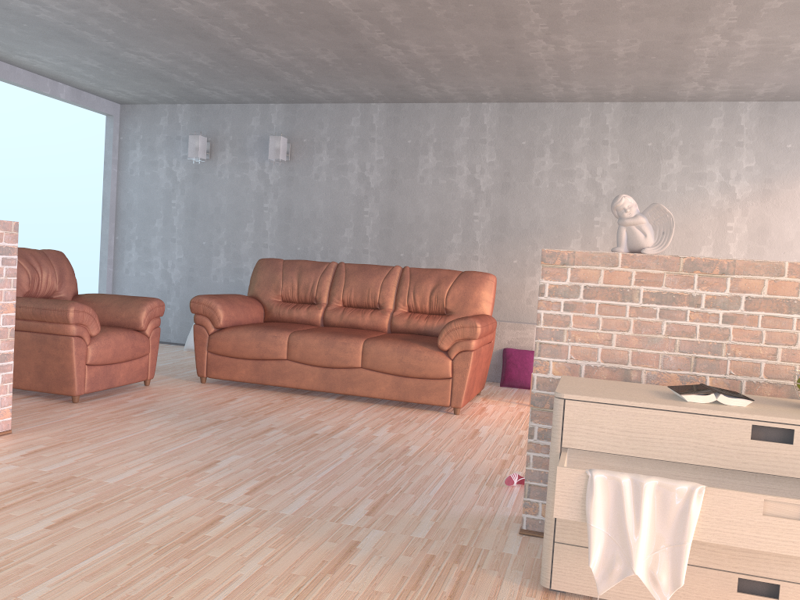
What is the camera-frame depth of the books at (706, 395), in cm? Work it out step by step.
Opposite edges: (673, 391), (751, 398)
True span parallel to the image plane ≈ 23.9 cm
Apparent span = √((751 − 673)² + (398 − 391)²) = 78 px
Focal length ≈ 690 px
Depth = focal length × true span / apparent span = 690 × 23.9 / 78 = 211.4 cm
